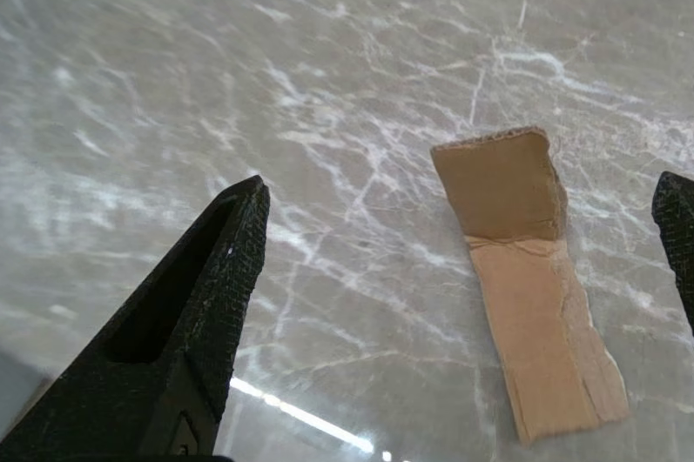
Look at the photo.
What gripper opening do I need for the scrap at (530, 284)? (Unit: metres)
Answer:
Around 0.040 metres, I'd say.
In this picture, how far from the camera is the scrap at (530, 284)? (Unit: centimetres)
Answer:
Somewhere near 23.4 centimetres.
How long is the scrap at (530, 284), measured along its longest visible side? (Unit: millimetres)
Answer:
It's 114 millimetres long.
